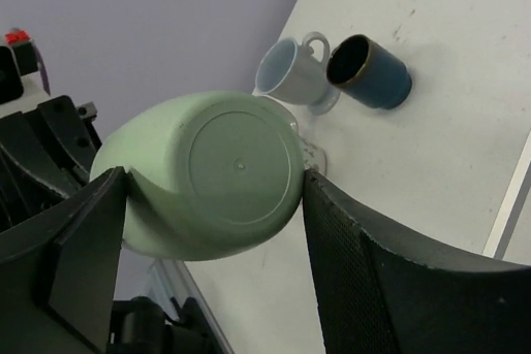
The dark blue mug at (x=377, y=90) lies at a distance from the pale green tumbler at (x=212, y=159) of about 36.0 centimetres.
Between the dark blue mug and the pale green tumbler, the lens is nearest to the pale green tumbler.
From one end to the other, the dark blue mug is roughly 9.5 centimetres.
The dark blue mug has a width of 6.1 centimetres.
